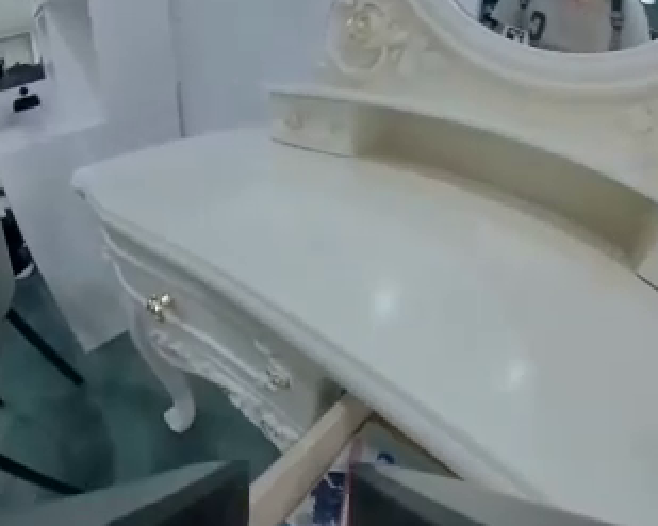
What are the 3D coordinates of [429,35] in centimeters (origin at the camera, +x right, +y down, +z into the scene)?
(14.6, -32.8, 41.6)

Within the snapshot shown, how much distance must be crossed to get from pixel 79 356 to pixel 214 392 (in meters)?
0.574

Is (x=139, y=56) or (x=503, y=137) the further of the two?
(x=139, y=56)

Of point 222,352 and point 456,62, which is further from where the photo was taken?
point 456,62

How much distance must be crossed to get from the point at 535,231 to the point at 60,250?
3.844 feet

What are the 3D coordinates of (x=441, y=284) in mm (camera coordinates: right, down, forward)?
(80, 14, 222)

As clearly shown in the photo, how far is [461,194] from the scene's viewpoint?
15.12 inches

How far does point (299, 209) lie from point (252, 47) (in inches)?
25.11

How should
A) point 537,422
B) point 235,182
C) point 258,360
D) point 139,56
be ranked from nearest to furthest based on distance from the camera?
point 537,422, point 258,360, point 235,182, point 139,56

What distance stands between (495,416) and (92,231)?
1.147m

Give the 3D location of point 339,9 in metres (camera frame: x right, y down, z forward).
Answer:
(0.024, -0.420, 0.472)

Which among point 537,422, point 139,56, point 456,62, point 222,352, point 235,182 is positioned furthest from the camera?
point 139,56

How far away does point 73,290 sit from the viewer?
0.892 metres

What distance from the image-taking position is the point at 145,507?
5.4cm

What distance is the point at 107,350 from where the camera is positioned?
3.299 ft

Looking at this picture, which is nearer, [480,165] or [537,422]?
[537,422]

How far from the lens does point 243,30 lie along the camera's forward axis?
0.699 meters

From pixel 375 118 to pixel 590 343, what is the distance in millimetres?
392

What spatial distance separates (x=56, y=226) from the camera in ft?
2.588

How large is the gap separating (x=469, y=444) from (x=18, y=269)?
2110 mm

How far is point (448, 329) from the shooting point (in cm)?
18.5

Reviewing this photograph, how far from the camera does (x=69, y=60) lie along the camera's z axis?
41.94 inches

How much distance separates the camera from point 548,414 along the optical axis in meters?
0.137
